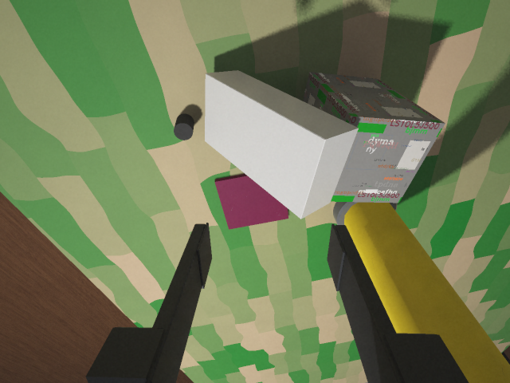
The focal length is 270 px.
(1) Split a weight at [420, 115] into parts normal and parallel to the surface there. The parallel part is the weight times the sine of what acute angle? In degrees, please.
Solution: Around 90 deg
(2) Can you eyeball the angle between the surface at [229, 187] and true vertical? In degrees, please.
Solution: Around 90 deg
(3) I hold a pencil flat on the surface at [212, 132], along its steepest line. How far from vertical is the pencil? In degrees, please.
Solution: Around 33 deg
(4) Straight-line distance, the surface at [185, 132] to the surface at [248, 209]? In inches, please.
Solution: Around 6 inches
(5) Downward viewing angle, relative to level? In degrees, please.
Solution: Around 51 deg
